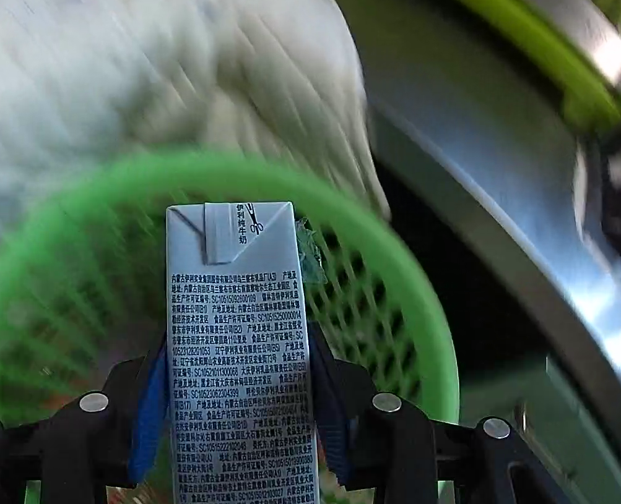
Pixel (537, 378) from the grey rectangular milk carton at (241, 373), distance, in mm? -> About 243 millimetres.
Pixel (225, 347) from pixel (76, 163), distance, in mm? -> About 164 millimetres.
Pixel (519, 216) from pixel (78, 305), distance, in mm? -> About 293 millimetres.
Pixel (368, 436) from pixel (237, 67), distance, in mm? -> About 226 millimetres.
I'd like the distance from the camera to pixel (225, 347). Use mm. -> About 99 millimetres.
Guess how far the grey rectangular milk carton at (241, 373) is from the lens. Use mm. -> About 98 millimetres.
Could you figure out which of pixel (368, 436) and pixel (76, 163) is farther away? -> Pixel (76, 163).
